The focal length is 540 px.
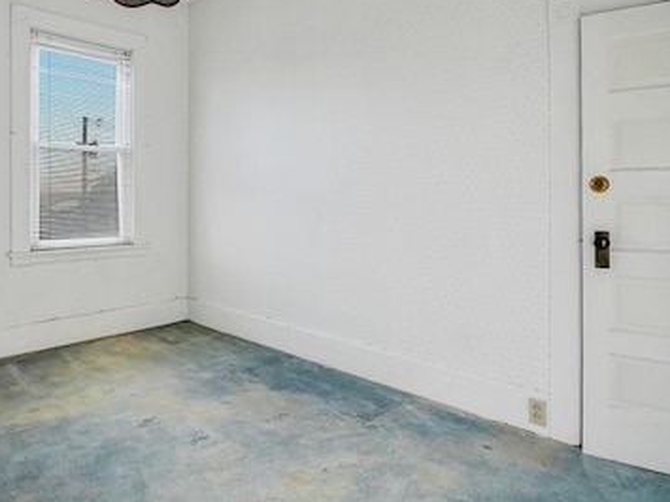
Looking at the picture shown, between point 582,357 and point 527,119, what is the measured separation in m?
1.19

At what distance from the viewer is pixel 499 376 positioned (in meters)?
3.16

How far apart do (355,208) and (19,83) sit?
2579 millimetres

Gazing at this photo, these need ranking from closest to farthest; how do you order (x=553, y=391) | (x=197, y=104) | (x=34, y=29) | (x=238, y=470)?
(x=238, y=470), (x=553, y=391), (x=34, y=29), (x=197, y=104)

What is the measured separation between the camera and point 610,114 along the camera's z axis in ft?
8.86

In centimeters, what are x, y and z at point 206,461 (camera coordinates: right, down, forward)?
(-60, 95, 249)

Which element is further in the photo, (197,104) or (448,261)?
(197,104)

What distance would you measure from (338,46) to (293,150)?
0.81m

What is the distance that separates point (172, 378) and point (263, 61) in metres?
2.46

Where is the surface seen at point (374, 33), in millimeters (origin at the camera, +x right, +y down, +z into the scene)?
(240, -1412, 3452)

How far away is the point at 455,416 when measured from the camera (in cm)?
320

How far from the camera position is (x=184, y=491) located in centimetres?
223

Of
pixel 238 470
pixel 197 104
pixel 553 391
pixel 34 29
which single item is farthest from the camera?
pixel 197 104

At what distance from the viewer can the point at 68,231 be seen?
158 inches

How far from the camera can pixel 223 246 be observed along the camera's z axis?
456 cm

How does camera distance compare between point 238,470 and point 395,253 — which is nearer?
point 238,470

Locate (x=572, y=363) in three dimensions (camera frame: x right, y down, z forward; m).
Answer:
(1.10, 0.52, 2.91)

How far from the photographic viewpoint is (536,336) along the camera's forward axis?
3019 millimetres

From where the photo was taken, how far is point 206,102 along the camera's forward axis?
4543 mm

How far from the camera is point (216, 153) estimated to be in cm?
453

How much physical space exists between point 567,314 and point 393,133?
4.52 ft

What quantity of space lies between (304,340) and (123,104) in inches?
96.6
